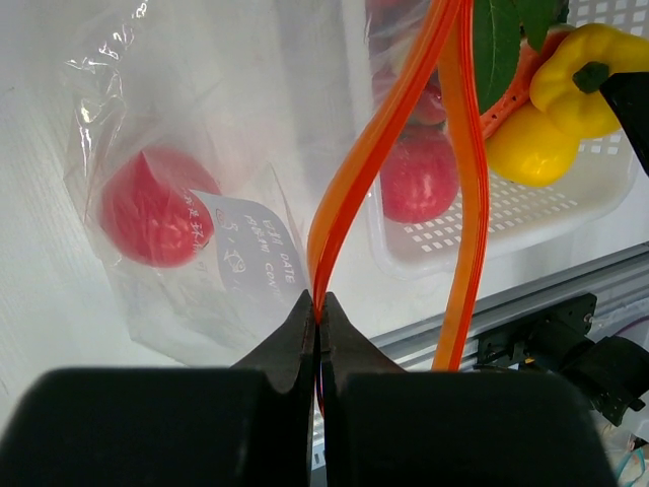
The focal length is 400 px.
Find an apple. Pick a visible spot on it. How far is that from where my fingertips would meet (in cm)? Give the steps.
Where the fingertips would meet: at (321, 298), depth ≈ 14.9 cm
Apple: at (420, 183), depth ≈ 30.1 cm
Ahead = object depth − fingertip depth = 30.1 − 14.9 = 15.2 cm
Right of the fingertips ≈ 7.4 cm
Down from the fingertips ≈ -6.8 cm
Total distance = √(ahead² + right² + down²) = √(15.2² + 7.4² + (-6.8)²) = 18.2 cm
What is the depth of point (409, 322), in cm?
46.0
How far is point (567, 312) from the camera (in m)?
0.542
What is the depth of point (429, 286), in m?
0.451
